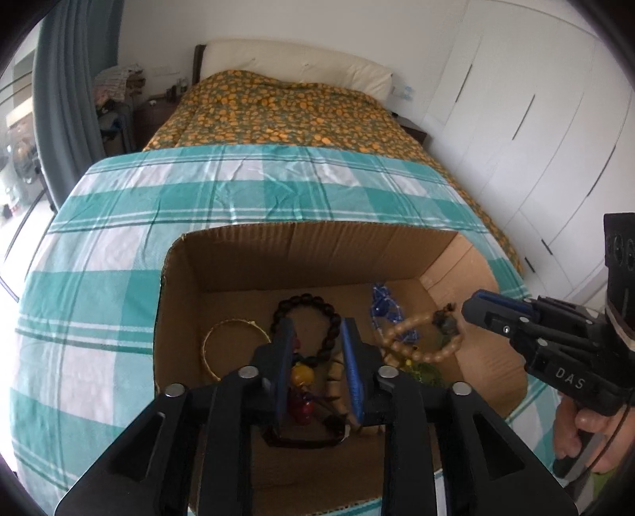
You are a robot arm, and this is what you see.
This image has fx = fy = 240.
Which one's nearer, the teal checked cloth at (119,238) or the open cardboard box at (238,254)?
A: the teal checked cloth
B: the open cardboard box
B
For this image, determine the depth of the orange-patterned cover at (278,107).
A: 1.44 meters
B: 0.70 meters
A
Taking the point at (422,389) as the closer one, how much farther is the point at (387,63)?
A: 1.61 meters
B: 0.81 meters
A
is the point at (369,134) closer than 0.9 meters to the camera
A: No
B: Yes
A
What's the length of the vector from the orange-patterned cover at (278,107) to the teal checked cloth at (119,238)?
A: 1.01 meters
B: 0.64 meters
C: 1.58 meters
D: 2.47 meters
C
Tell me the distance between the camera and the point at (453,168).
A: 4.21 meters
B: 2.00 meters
B
